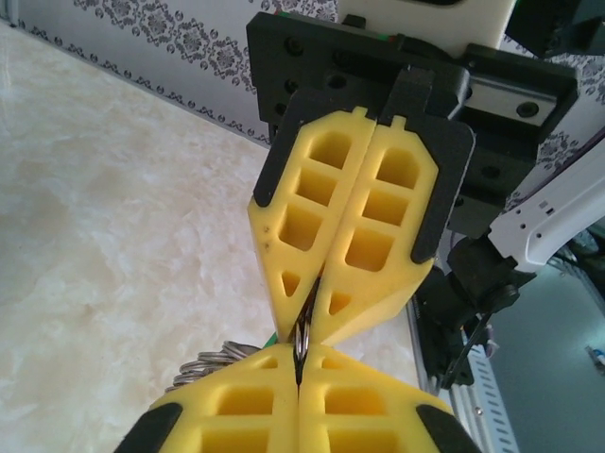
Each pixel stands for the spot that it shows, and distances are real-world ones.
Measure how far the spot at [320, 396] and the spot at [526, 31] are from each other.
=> ~200 mm.
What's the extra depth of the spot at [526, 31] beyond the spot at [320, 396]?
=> ~111 mm.
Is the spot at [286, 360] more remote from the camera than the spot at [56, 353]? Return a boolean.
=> False
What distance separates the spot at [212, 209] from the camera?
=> ~473 mm.
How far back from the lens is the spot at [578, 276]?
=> ~868 mm.
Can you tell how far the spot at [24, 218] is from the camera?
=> ~351 mm.
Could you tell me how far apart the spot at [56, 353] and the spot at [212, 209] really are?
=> ~237 mm.
